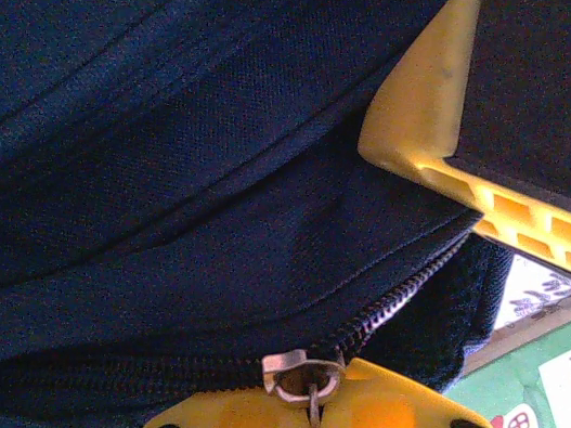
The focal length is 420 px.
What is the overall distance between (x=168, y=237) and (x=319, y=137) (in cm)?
3.8

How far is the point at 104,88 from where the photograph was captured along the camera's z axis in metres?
0.09

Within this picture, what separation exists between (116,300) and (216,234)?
23 millimetres

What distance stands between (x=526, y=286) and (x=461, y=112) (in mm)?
193

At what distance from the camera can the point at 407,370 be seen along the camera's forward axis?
10.8cm

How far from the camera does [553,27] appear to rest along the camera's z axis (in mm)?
61

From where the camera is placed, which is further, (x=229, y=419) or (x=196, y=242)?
(x=196, y=242)

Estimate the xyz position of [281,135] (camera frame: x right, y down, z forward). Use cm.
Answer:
(-0.1, -1.6, 8.9)

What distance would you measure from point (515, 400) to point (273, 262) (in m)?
0.18

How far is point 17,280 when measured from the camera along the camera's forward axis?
89 mm

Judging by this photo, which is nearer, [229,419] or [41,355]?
[229,419]

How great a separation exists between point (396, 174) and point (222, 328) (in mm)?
48

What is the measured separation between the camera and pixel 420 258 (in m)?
0.08

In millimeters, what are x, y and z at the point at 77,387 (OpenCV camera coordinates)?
(-41, 35, 85)

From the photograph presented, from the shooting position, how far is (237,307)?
85mm

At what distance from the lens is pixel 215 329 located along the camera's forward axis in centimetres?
8.4

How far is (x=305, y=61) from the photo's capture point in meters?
0.09

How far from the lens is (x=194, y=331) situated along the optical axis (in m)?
0.08

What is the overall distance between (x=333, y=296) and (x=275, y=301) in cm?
1.2

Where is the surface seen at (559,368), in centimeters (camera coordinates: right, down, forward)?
(14.2, 8.0, 20.8)

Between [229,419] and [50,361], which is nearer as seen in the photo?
[229,419]
